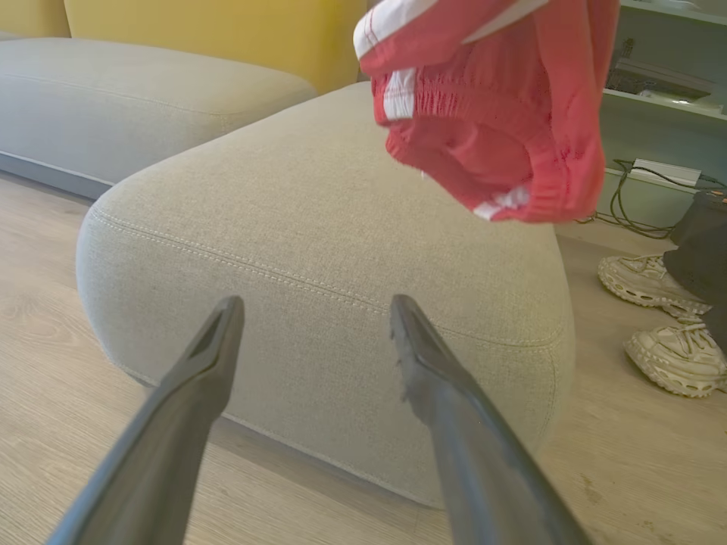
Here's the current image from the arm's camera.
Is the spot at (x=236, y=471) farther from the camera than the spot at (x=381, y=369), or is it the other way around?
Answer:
the spot at (x=236, y=471)
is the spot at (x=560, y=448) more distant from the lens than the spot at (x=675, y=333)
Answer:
no
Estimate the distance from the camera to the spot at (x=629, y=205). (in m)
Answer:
1.426m
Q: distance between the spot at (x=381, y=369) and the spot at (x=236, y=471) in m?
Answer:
0.330m
